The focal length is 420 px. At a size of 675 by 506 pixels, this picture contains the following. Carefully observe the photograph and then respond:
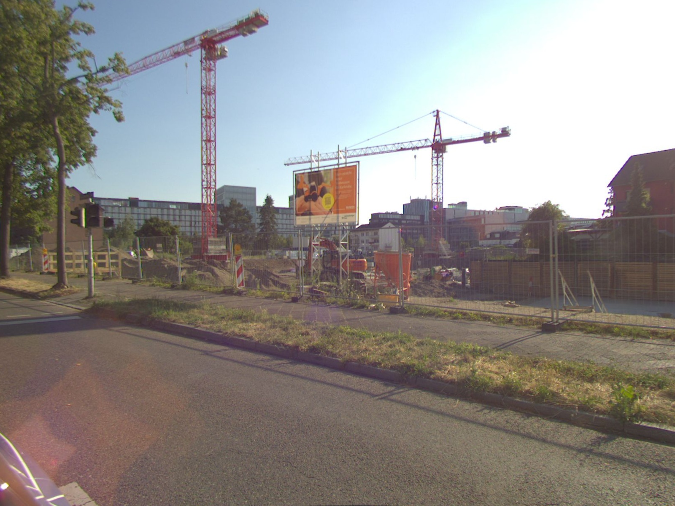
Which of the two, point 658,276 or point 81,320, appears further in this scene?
point 658,276

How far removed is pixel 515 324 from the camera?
26.3 ft

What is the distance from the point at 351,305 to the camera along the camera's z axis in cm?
1096

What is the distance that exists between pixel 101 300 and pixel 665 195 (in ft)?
185

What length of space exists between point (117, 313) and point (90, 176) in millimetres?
9148

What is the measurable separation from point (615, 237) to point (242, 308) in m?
42.8

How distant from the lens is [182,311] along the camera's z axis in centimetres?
1034

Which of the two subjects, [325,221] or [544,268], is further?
[544,268]

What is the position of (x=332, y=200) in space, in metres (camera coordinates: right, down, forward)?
(-0.16, -1.81, 14.85)

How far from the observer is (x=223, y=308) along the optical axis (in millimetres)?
10434

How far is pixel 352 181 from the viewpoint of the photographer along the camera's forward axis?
14.3 m

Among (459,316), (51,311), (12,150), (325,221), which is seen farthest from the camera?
(12,150)

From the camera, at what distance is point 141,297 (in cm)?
1371

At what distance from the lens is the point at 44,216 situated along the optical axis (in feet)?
78.9

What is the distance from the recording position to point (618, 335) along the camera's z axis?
686 cm

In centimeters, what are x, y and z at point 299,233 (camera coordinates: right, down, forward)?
(-109, -56, 1216)

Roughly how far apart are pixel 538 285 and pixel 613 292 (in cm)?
628

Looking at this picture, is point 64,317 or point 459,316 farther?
point 64,317

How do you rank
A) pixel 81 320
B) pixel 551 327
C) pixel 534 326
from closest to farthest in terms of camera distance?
pixel 551 327, pixel 534 326, pixel 81 320

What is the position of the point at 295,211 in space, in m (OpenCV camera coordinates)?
(-1.55, -1.52, 16.04)

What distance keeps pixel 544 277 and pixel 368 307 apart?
115 feet

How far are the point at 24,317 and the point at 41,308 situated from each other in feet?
6.76

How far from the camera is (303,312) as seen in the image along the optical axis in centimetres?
991
